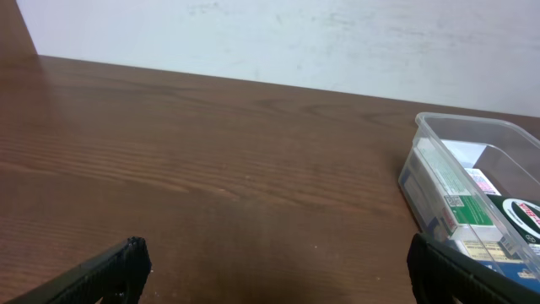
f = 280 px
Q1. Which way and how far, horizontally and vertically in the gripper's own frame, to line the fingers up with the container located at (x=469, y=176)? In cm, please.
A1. The in-plane displacement from the gripper axis to the container located at (x=469, y=176) amounts to 20.2 cm to the right and 7.2 cm down.

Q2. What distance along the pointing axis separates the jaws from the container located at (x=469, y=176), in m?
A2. Along where the gripper points, the separation between its tips and the container located at (x=469, y=176) is 0.168 m.

